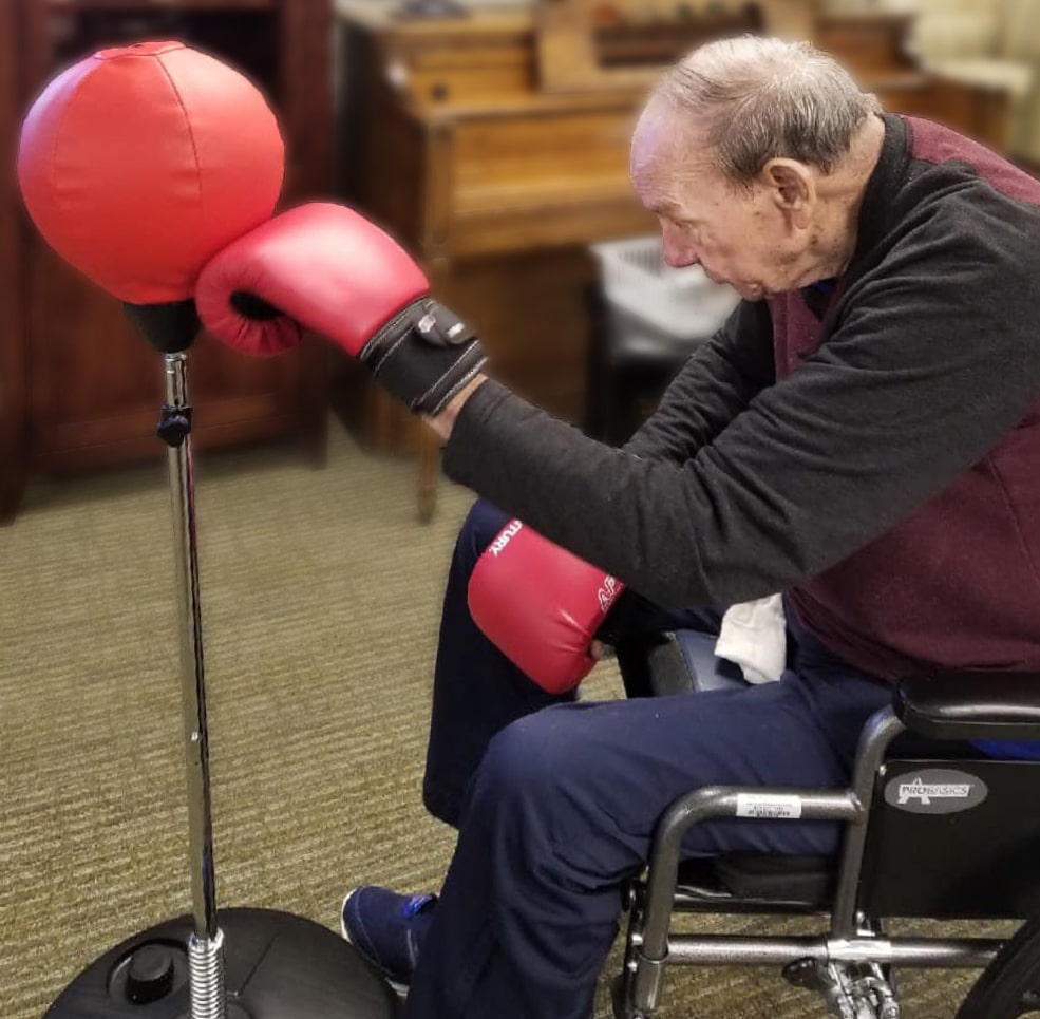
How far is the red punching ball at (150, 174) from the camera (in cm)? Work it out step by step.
Endpoints: (16, 172), (284, 172)
Actual size ≈ 19.7 cm
Apparent size = 284 - 16 = 268 px
Focal length ≈ 1300 px
Distance = focal length · actual size / apparent size = 1300 · 19.7 / 268 = 95.6 cm
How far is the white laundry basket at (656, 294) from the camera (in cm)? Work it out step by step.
Endpoints: (594, 244), (717, 330)
Actual size ≈ 28.9 cm
Apparent size = √((717 - 594)² + (330 - 244)²) = 150 px
Distance = focal length · actual size / apparent size = 1300 · 28.9 / 150 = 250.5 cm
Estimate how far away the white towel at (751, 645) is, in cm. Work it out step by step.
Endpoints: (757, 599), (757, 685)
Actual size ≈ 8.5 cm
Apparent size = 685 - 599 = 86 px
Distance = focal length · actual size / apparent size = 1300 · 8.5 / 86 = 128.5 cm
